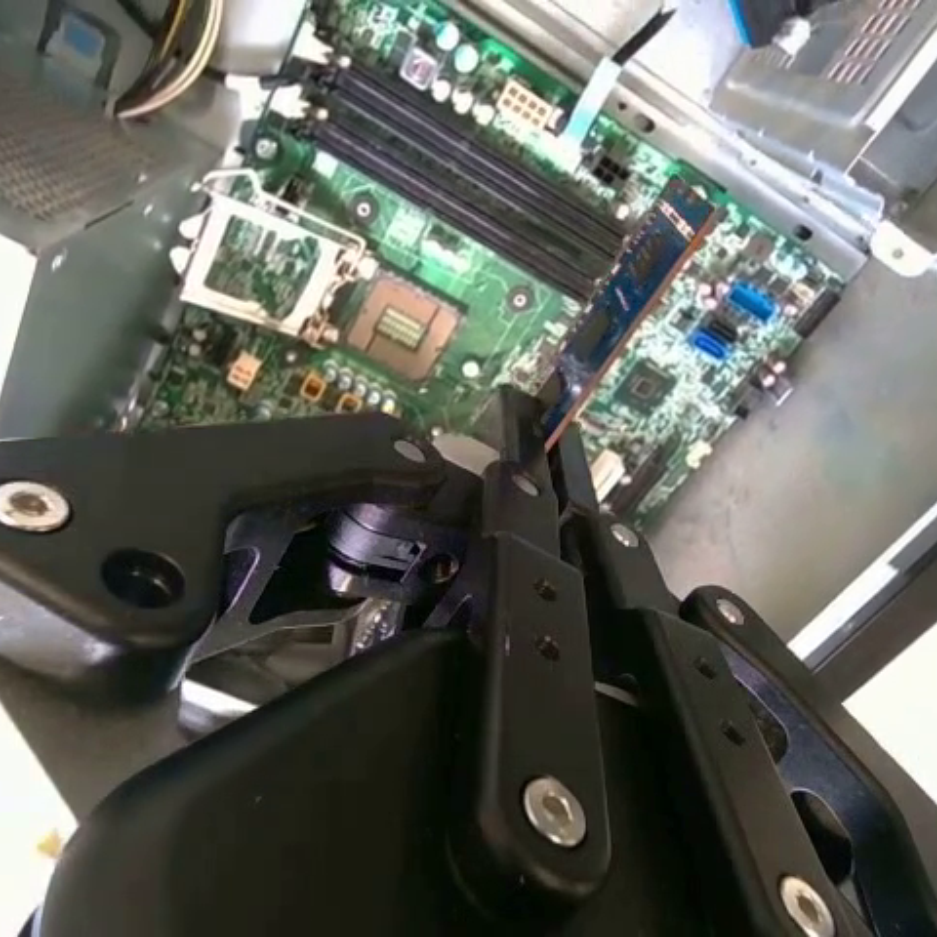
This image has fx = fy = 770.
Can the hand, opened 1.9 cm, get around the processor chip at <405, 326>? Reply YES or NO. NO
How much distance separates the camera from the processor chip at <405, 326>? Looks like 34.2 cm.
